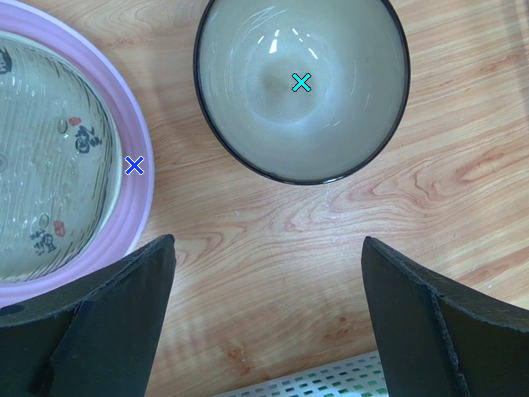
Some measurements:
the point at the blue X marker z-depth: 23.1 cm
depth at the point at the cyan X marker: 25.9 cm
